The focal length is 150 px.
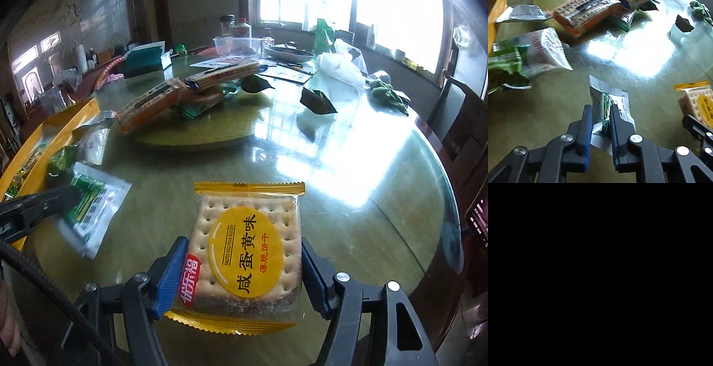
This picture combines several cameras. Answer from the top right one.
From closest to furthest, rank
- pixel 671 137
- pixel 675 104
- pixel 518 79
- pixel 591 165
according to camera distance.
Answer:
pixel 518 79, pixel 591 165, pixel 671 137, pixel 675 104

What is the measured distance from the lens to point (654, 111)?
21.1 cm

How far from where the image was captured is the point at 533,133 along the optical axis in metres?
0.16

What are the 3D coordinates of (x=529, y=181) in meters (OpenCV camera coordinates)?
(-0.036, 0.048, 0.063)

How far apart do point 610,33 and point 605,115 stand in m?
0.19

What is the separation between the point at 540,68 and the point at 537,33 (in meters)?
0.05

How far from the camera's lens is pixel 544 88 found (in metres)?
0.19

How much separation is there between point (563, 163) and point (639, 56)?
0.23 meters

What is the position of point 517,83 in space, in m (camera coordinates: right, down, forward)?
(-0.074, -0.005, 0.123)

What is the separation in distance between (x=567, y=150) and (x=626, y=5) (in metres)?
0.25

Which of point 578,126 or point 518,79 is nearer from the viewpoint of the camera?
point 578,126

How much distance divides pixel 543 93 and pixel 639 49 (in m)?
0.18

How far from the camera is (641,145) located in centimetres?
7.6

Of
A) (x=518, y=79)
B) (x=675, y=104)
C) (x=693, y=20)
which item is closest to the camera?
(x=518, y=79)

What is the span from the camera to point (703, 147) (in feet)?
0.39

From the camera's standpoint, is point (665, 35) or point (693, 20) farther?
point (693, 20)

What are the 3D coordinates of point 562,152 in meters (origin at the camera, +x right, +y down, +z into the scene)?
(-0.019, 0.031, 0.072)

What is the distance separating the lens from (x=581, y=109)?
187 mm

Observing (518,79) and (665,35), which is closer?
(518,79)

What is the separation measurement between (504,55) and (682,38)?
0.39 metres

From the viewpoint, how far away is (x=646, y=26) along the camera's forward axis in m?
0.32

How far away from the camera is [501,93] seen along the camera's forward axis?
166 millimetres

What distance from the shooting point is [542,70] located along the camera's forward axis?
0.504ft
